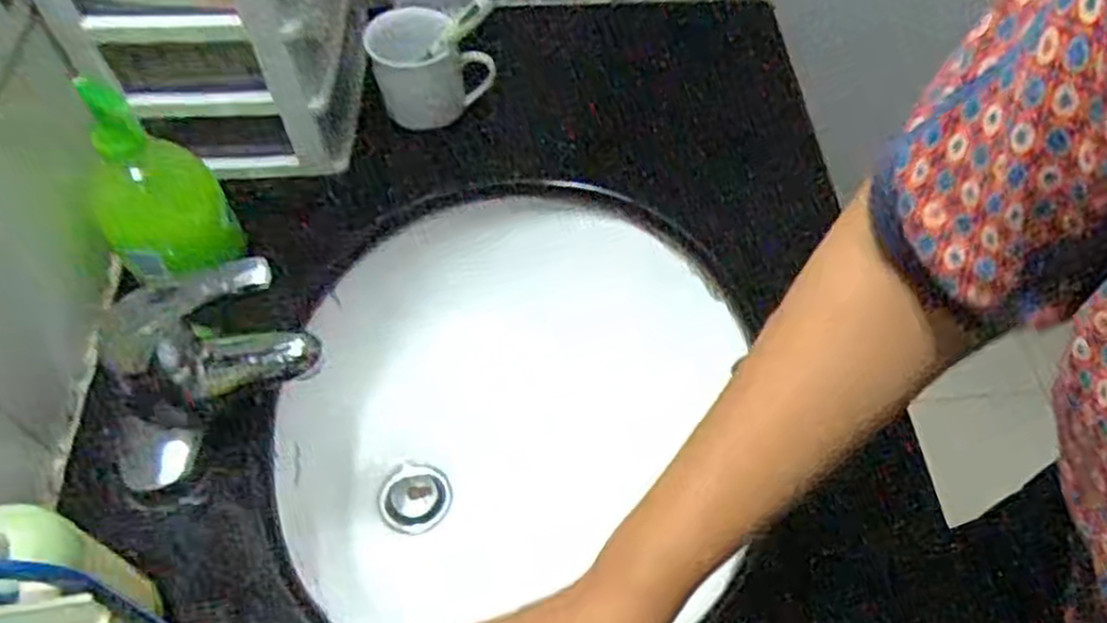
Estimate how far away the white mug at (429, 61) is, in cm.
73.2
